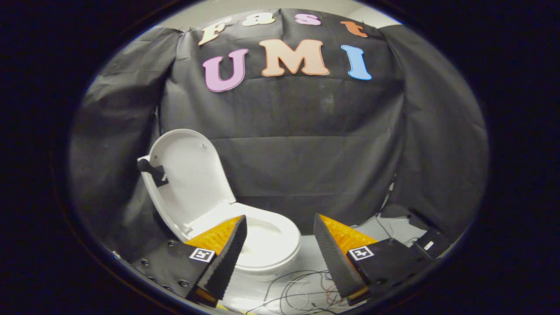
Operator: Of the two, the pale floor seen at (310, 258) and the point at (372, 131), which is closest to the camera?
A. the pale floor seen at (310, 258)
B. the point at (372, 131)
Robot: A
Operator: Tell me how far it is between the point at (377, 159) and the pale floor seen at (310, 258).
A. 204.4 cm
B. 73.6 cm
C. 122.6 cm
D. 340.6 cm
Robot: B
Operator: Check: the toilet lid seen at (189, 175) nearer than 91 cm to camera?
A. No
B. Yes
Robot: B
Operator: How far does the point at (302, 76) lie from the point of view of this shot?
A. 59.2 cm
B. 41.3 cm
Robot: A
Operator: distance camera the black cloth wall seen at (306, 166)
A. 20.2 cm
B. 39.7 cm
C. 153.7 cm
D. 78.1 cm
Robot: D
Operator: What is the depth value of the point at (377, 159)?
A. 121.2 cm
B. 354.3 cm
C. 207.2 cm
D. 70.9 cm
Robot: D
